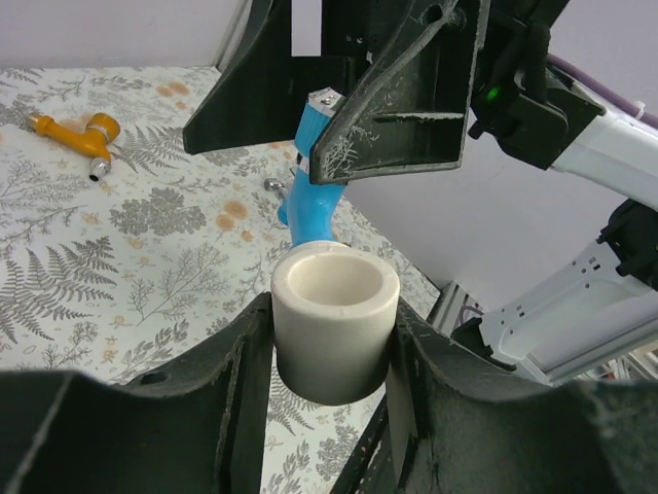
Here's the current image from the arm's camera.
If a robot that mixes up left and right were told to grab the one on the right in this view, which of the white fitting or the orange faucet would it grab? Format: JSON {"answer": "the orange faucet"}
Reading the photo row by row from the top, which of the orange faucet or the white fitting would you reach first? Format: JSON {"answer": "the orange faucet"}
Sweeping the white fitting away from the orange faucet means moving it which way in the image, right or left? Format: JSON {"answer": "right"}
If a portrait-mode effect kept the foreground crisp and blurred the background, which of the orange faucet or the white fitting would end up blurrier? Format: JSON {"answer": "the orange faucet"}
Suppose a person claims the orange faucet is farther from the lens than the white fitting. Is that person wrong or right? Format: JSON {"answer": "right"}
